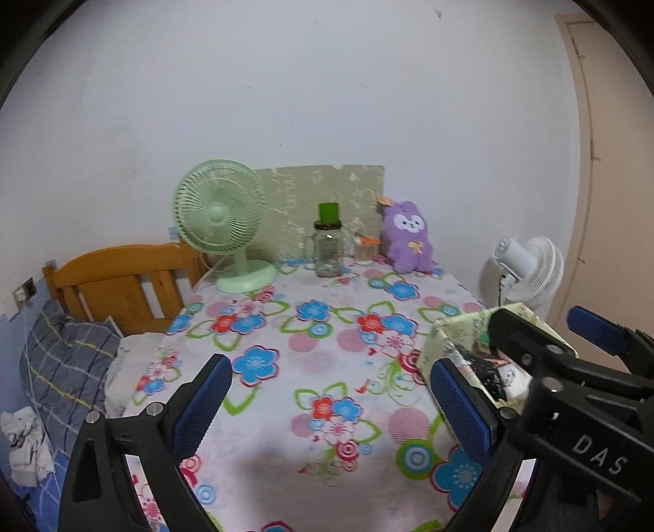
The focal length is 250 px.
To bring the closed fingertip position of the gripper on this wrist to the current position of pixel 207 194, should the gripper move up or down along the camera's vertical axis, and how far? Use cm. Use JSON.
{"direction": "up", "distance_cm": 21.8}

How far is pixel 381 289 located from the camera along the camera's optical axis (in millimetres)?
593

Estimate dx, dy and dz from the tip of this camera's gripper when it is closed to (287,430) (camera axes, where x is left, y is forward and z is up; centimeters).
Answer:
(5.4, 14.8, -14.8)

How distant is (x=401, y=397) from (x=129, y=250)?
0.88 metres

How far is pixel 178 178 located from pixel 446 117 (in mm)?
848

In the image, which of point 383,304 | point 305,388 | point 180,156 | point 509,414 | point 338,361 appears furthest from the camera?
point 180,156

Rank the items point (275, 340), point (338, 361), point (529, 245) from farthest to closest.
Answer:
1. point (529, 245)
2. point (275, 340)
3. point (338, 361)

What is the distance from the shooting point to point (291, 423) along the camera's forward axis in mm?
288

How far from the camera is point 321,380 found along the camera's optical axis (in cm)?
35.5

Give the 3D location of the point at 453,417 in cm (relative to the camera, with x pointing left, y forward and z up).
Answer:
(-5.1, 8.4, -5.4)

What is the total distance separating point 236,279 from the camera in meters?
0.62

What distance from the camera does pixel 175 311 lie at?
76.9cm

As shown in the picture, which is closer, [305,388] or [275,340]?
[305,388]

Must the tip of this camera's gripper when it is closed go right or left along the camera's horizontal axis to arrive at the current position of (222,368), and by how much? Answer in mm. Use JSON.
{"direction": "left", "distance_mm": 48}

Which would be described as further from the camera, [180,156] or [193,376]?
[180,156]

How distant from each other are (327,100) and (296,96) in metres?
0.09

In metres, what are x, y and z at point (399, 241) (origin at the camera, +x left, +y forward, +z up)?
(-0.190, 0.657, 0.120)

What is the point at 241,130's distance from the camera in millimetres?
574

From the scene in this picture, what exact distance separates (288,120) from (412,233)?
0.47 meters

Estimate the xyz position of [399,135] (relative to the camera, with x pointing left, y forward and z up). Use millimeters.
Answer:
(-205, 628, 443)

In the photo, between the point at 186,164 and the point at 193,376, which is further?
the point at 186,164

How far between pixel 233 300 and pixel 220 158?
0.41 meters

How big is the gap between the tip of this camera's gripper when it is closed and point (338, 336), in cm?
32.0

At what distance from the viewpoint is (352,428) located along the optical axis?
279mm

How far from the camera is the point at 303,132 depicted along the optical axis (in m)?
0.60

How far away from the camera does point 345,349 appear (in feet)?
1.36

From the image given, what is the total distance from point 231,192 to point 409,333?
1.446ft
